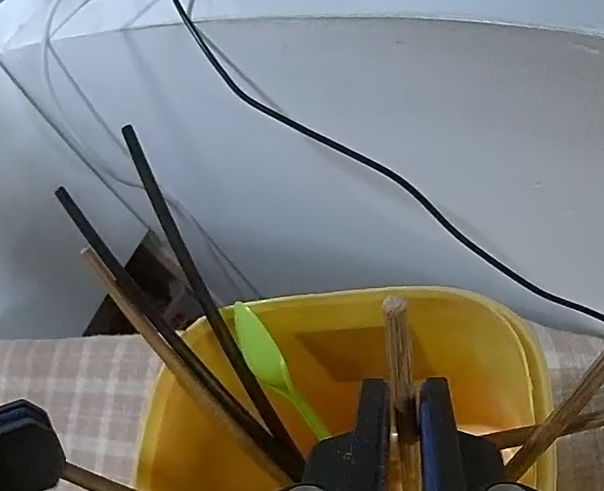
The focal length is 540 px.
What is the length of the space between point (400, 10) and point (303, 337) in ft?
0.44

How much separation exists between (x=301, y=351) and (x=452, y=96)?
0.404ft

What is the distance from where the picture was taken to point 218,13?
25.6 centimetres

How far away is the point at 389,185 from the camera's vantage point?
0.987 ft

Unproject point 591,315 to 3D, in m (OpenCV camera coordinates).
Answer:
(0.159, 0.039, 0.264)

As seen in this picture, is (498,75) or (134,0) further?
(134,0)

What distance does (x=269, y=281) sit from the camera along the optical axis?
59.9cm

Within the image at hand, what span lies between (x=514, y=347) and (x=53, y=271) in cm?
56.5

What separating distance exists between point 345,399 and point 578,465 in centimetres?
12.9

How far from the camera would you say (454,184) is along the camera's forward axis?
25.5cm

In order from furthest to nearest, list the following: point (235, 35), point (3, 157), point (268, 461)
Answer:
point (3, 157) → point (235, 35) → point (268, 461)

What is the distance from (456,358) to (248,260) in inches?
15.86

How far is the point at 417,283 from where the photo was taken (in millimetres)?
385

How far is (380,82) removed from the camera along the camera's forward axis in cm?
22.7

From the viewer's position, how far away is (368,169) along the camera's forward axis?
0.30 metres

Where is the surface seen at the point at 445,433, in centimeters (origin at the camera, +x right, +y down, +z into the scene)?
(2.5, 3.4, 9.1)

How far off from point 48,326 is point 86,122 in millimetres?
256

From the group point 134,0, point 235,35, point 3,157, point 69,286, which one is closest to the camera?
point 235,35

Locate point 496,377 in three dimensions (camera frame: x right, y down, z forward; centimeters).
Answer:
(6.6, 4.6, 17.2)

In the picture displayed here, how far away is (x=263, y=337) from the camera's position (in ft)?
0.63

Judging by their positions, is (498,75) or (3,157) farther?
(3,157)

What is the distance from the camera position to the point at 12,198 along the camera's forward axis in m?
0.52

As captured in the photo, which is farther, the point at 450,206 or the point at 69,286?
the point at 69,286
